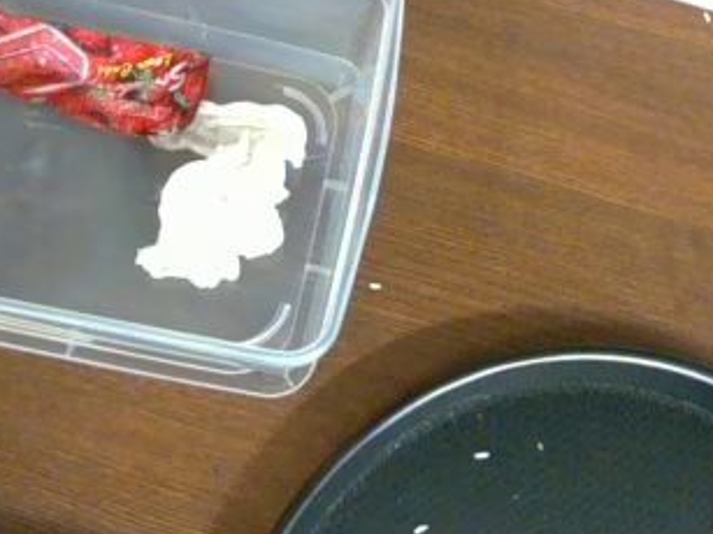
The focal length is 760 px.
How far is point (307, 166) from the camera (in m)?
0.41
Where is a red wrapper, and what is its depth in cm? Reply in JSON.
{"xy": [128, 84], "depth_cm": 38.0}
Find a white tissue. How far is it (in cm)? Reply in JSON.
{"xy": [247, 135], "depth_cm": 37.2}
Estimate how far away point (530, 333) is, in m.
0.40
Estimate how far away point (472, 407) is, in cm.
37.6
